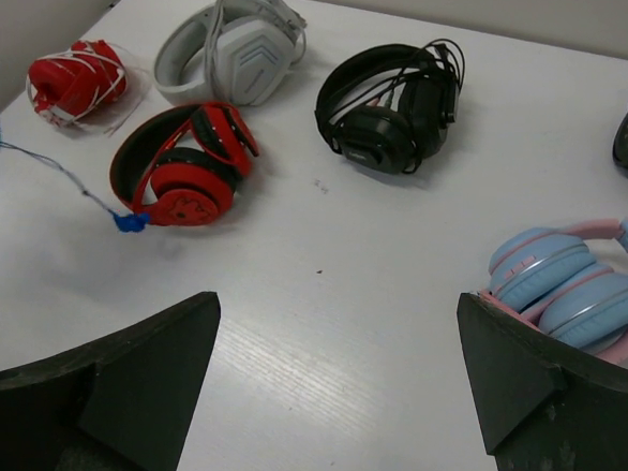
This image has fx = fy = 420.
Prompt: Where in the image can you see the red-and-black headphones?
Response: x=182, y=172

